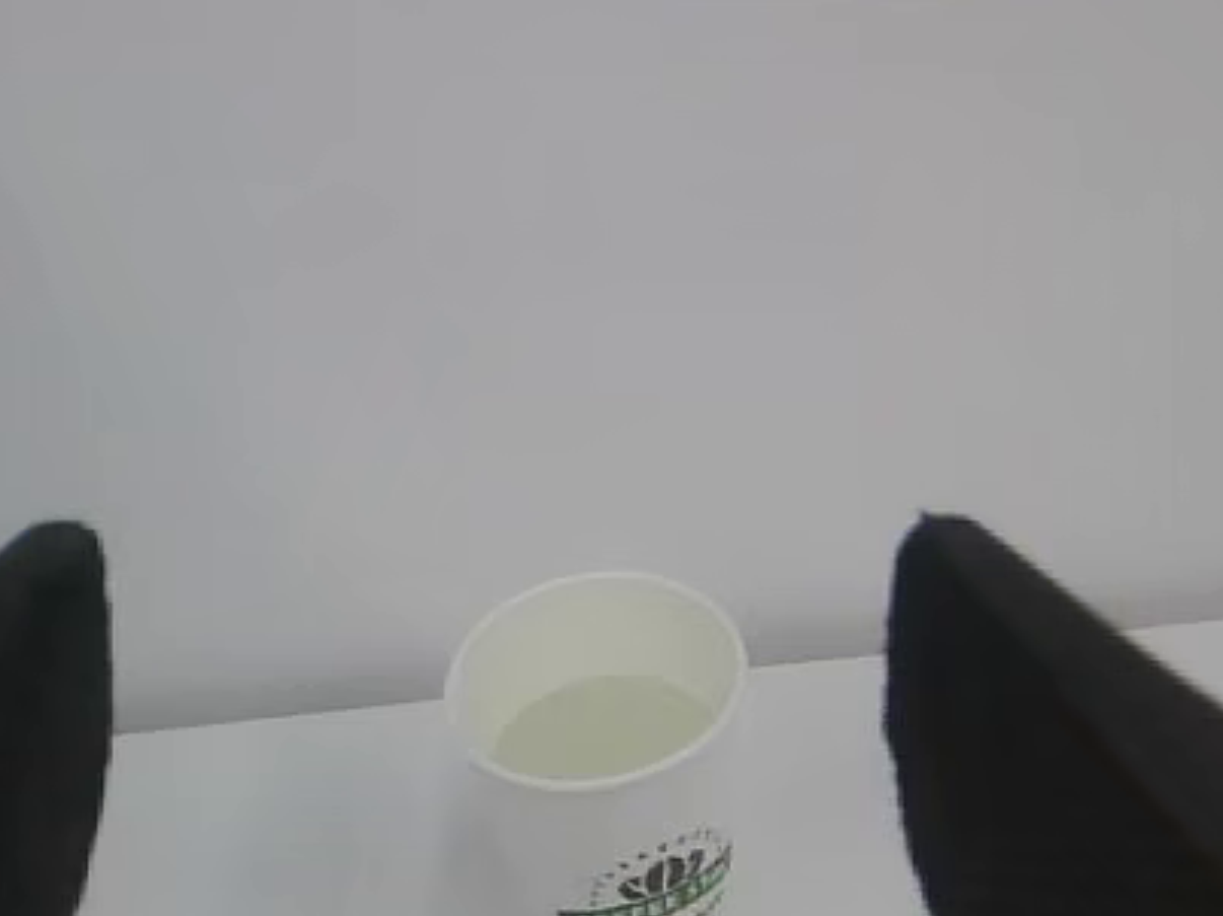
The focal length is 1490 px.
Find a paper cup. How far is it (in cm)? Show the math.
Pixel: (606, 789)
Edge pixels: (479, 794), (731, 794)
Span in the image = 731 - 479 = 252 px
Real span: about 6.8 cm
Depth = focal length * real span / span in the image = 1490 * 6.8 / 252 = 40.2 cm
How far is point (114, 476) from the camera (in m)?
0.572
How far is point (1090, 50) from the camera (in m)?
0.494
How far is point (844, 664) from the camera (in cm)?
57.6
